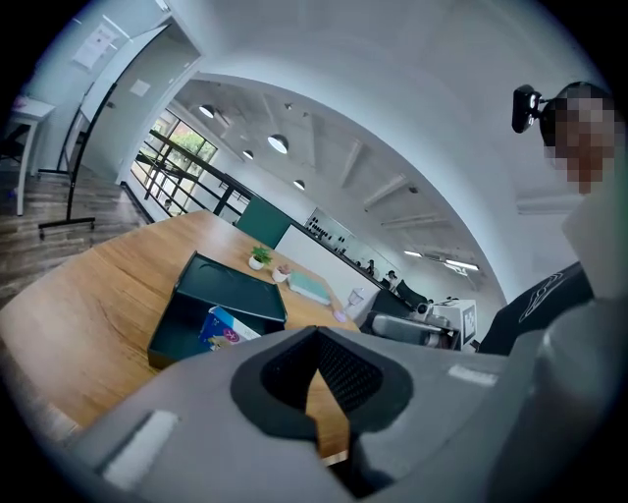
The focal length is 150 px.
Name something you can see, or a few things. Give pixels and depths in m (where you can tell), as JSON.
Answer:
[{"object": "open box", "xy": [233, 291], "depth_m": 0.294}, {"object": "bandage box", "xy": [225, 327]}]

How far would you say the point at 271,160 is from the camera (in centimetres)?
600.4

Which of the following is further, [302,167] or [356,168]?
[302,167]

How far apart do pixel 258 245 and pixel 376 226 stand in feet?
22.919

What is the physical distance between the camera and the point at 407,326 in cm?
16.1

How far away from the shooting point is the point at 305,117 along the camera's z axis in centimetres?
313.5

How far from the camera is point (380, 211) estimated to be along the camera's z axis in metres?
5.828

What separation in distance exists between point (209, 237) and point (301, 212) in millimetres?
7093

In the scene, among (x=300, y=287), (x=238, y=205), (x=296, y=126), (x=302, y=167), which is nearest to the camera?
(x=300, y=287)

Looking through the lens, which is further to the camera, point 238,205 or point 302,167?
point 302,167

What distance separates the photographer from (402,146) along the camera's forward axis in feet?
3.773

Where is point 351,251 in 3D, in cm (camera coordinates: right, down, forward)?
(192.6, 1.0, 766.0)

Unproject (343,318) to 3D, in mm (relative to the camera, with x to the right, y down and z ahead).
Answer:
(141, 328, 682)

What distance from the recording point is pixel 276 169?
6152mm

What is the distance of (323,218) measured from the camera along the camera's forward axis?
7.845 meters

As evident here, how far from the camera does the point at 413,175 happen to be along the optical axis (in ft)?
4.194

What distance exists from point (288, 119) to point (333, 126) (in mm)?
1505

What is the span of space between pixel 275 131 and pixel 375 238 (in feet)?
20.648
